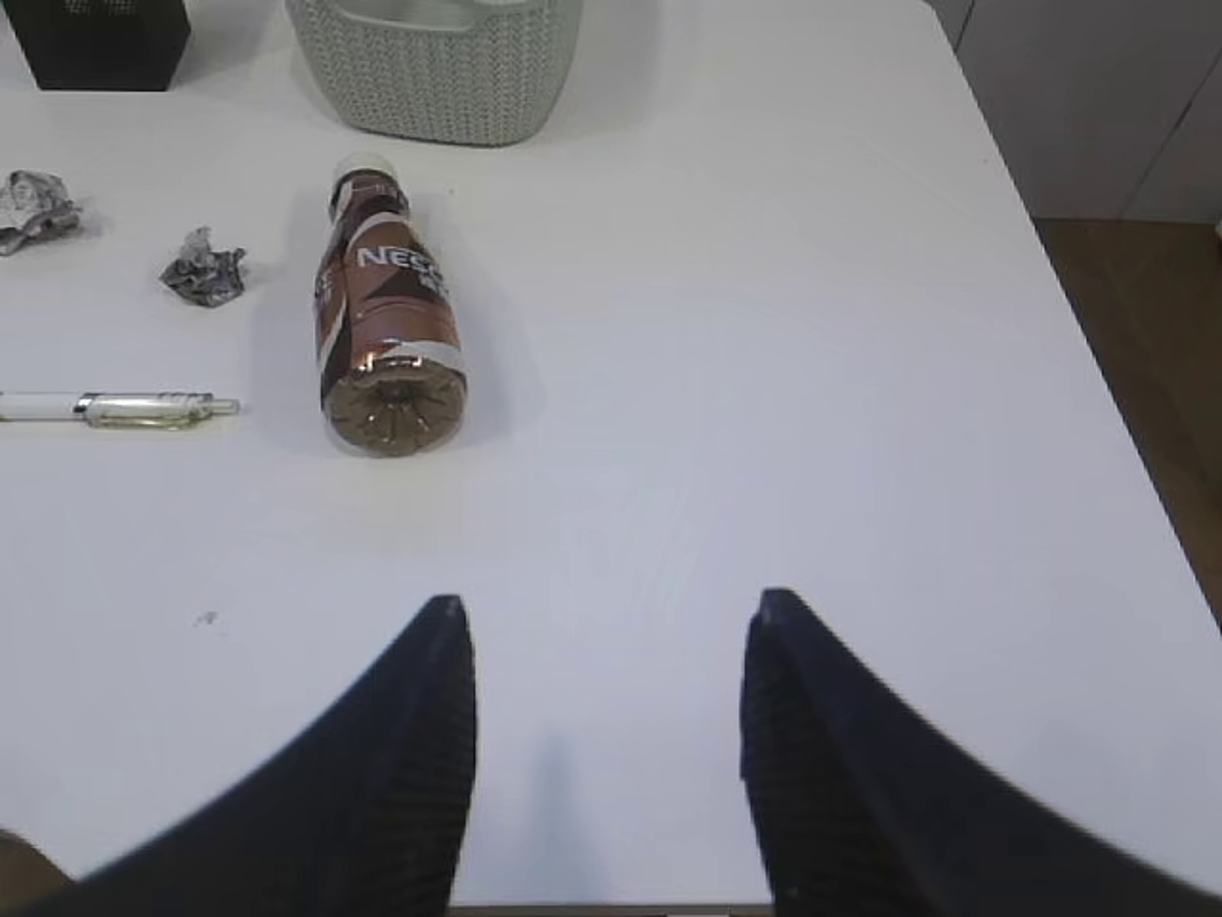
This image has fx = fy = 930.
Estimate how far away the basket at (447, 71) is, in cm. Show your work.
True size ≈ 13.7 cm
Edges: (314, 73), (566, 73)
Size in the image = 566 − 314 = 252 px
Depth = focal length × true size ÷ size in the image = 930 × 13.7 ÷ 252 = 50.6 cm
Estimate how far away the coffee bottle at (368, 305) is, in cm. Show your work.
True size ≈ 5.3 cm
Edges: (316, 310), (447, 299)
Size in the image = √((447 − 316)² + (310 − 299)²) = 131 px
Depth = focal length × true size ÷ size in the image = 930 × 5.3 ÷ 131 = 37.6 cm
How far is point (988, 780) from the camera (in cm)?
7.7
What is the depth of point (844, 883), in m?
0.077
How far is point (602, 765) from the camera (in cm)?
32.5
